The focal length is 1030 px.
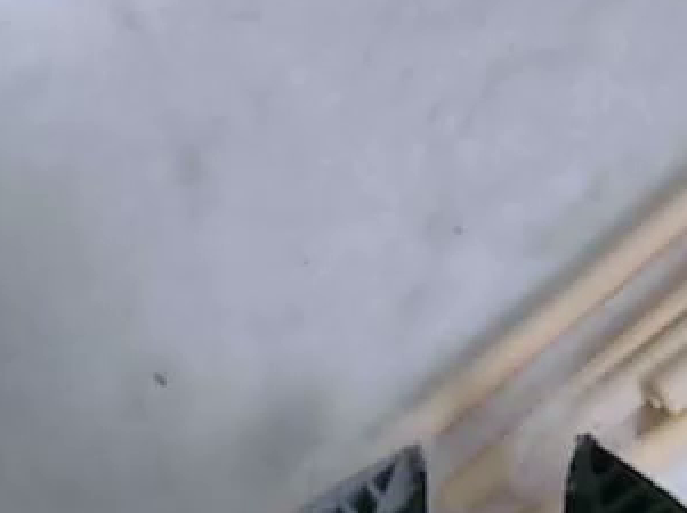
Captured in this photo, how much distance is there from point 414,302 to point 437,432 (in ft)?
0.07

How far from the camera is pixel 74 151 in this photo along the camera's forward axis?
17.7 cm

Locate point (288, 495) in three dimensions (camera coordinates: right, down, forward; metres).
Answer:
(-0.008, 0.036, 0.155)

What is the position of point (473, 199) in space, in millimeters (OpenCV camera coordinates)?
(20, -9, 157)

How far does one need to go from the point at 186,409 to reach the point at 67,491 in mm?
22

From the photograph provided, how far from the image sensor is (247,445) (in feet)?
0.52

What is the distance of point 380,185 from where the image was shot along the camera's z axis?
162 millimetres

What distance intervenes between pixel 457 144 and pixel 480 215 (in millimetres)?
12

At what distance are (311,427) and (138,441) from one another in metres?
0.03

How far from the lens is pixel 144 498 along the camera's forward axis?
0.16 metres

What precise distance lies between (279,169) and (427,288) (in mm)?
31

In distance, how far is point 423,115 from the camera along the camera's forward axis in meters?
0.16

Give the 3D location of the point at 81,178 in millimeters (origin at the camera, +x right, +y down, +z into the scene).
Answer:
(-42, -12, 176)

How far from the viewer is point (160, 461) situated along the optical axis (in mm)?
162

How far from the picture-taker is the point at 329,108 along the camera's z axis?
167mm

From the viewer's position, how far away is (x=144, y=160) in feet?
0.57

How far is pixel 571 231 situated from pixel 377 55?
4.3 cm

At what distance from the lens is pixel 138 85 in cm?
17.7
